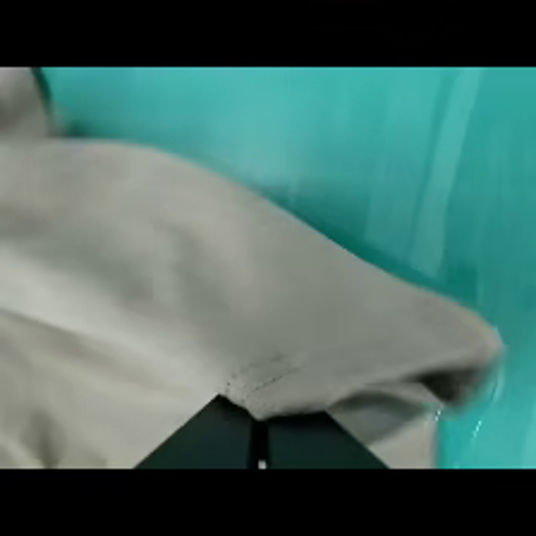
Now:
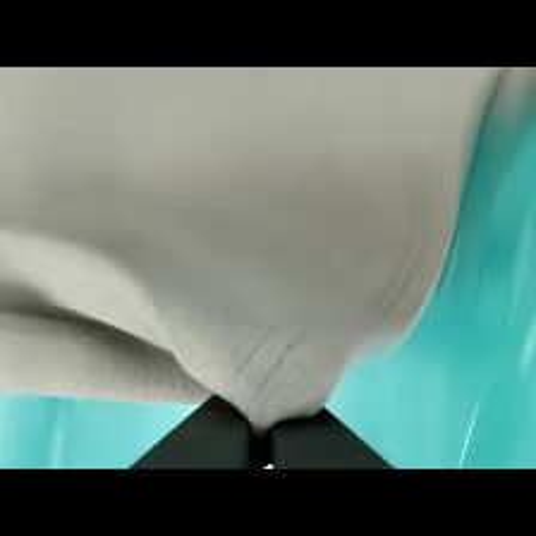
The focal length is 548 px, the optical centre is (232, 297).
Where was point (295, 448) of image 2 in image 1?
on the gripper
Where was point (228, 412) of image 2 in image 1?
on the gripper
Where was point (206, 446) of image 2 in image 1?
on the gripper
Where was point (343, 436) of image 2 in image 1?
on the gripper
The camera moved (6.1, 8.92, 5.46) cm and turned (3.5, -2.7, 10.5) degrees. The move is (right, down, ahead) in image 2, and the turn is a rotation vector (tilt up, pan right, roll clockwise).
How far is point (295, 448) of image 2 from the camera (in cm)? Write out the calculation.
In image 1: it moves with the camera, so can't triangulate
Depth by eye ~ 11.2 cm
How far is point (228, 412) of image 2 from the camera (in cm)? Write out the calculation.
In image 1: it moves with the camera, so can't triangulate
Depth by eye ~ 13.1 cm
